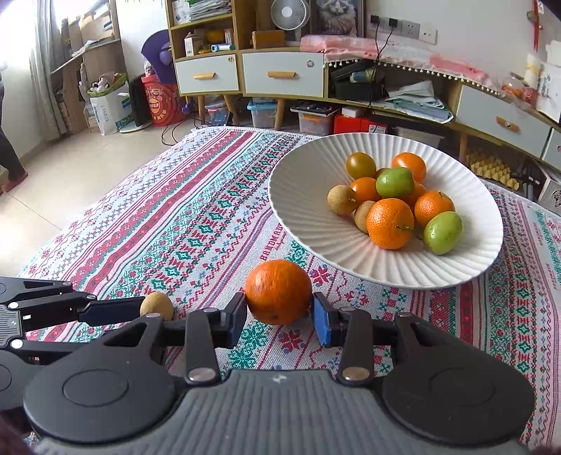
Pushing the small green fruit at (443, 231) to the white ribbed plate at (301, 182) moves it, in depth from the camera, farther
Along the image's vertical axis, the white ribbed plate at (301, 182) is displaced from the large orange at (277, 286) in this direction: up.
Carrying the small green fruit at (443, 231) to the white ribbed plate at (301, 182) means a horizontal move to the left in the frame.
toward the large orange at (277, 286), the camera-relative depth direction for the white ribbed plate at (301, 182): closer
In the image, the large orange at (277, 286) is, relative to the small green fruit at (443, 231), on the left.
